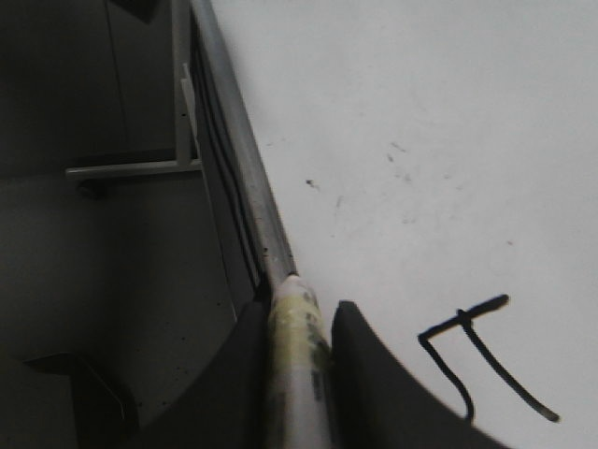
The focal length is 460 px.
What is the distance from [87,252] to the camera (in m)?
1.326

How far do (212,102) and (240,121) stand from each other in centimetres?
7.5

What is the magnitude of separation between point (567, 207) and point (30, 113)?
4.174ft

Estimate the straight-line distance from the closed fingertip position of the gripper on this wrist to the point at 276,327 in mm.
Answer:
18

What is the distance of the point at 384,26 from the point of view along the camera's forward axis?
31.3 cm

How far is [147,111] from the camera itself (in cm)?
124.2

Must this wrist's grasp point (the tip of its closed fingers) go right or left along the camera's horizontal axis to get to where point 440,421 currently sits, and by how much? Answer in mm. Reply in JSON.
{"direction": "right", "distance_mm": 19}

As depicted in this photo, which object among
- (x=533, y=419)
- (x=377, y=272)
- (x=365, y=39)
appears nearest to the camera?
(x=533, y=419)

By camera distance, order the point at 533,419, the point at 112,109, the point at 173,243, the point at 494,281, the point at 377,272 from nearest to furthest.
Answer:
the point at 533,419 < the point at 494,281 < the point at 377,272 < the point at 112,109 < the point at 173,243

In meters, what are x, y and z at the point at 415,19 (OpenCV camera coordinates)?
(0.073, -0.127, 0.301)

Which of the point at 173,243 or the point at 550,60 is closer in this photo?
the point at 550,60

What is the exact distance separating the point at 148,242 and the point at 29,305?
339 millimetres

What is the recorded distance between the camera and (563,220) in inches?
8.71

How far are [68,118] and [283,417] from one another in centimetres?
131.4

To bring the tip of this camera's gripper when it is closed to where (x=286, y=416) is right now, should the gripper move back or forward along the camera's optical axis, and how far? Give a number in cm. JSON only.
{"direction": "back", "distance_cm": 3.7}

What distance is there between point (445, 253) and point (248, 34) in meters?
0.253

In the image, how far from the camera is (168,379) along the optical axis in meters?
1.179

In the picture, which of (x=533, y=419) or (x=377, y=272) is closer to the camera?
(x=533, y=419)

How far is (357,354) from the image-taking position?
87 millimetres

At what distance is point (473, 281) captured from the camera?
235 millimetres

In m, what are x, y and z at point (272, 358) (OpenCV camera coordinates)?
(-0.006, 0.029, 0.093)

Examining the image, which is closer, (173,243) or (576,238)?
(576,238)

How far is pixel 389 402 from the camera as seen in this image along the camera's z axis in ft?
0.236

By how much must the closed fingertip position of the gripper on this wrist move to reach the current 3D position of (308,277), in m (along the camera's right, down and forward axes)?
(0.003, 0.007, 0.169)

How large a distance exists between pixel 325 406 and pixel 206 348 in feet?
4.026

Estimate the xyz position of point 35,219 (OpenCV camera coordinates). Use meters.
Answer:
(-0.782, 0.014, 1.347)

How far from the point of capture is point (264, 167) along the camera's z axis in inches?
13.11
